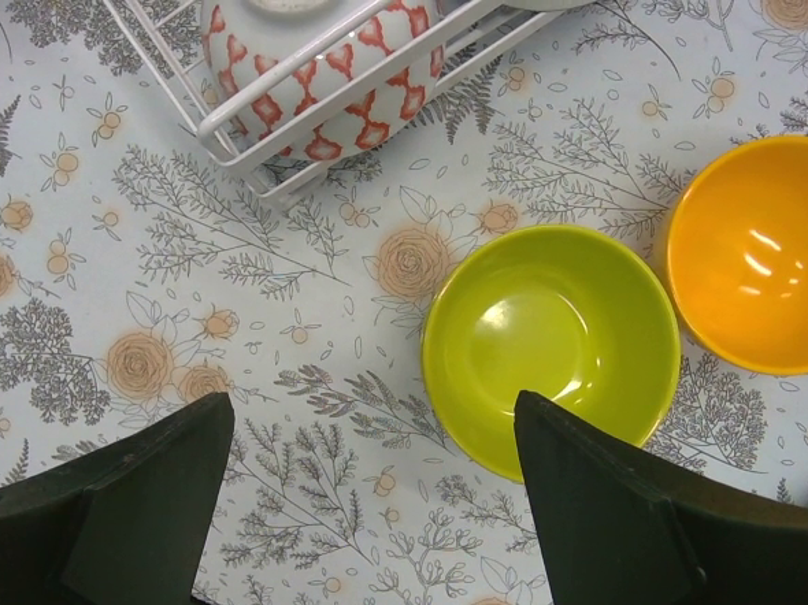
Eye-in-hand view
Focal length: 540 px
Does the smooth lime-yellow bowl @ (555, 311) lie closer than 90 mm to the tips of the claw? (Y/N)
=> N
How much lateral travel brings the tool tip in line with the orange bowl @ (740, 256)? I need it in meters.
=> 0.197 m right
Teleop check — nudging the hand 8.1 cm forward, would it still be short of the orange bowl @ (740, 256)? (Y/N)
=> Y
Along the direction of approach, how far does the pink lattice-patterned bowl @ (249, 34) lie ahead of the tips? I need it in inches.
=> 5.7 in
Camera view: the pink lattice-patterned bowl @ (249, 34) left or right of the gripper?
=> left
